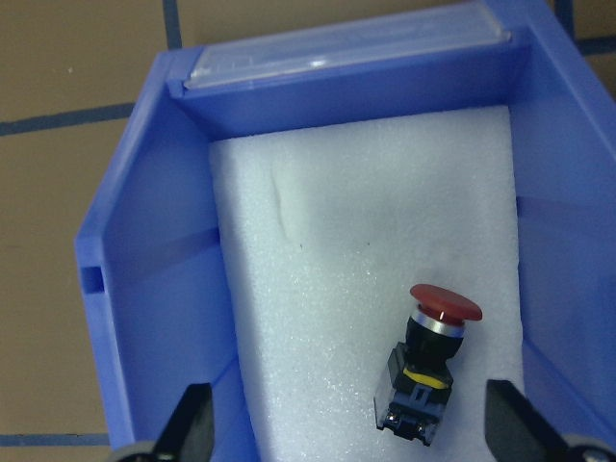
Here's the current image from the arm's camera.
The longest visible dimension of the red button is 3.8 centimetres.
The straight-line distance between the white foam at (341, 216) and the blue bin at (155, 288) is 11.5 centimetres.
